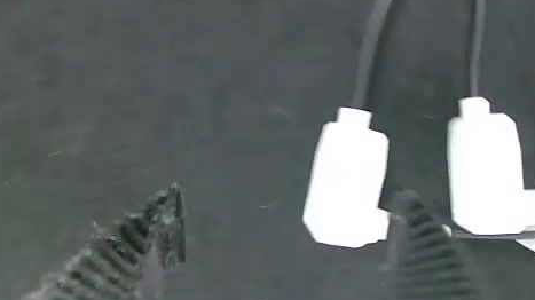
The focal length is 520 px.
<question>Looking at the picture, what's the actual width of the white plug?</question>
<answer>31 millimetres wide.</answer>
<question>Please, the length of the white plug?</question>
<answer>Roughly 60 millimetres at its longest.</answer>
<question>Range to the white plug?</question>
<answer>About 217 millimetres from the camera.</answer>
